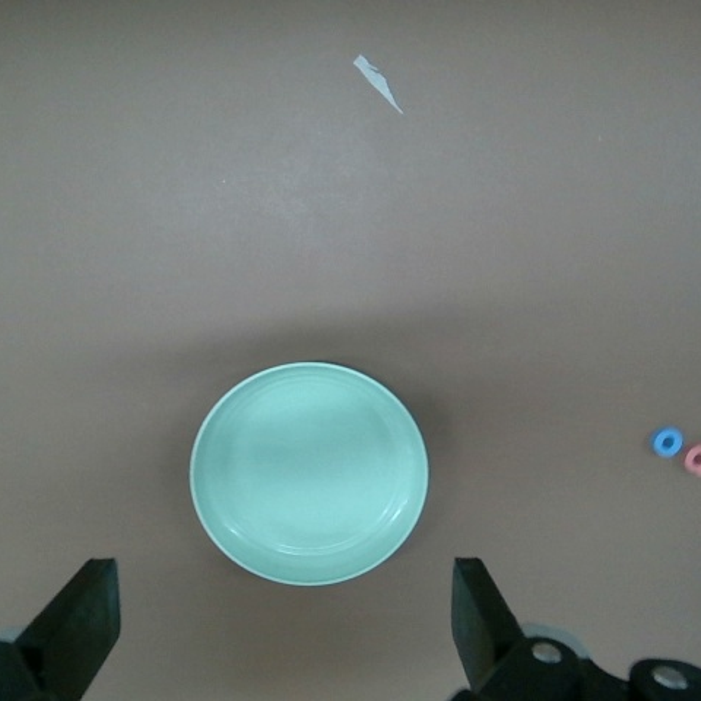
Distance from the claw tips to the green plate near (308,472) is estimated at 33.4 cm.
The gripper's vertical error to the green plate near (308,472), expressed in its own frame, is 6.8 cm down.
